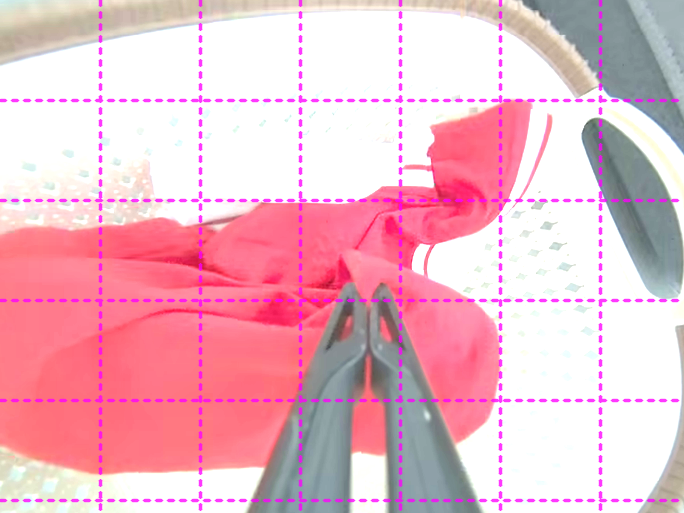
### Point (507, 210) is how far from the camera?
Point (507, 210) sits about 19.2 centimetres away.

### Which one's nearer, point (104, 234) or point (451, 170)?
Point (104, 234) is closer to the camera.

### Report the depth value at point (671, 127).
It's roughly 25.3 centimetres from the lens.

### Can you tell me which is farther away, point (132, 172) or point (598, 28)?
It's point (598, 28).

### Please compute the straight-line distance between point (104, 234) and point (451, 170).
My estimate is 16.7 centimetres.

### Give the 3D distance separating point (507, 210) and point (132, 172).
It comes to 17.7 centimetres.

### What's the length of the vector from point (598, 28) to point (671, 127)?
Looks like 9.3 centimetres.

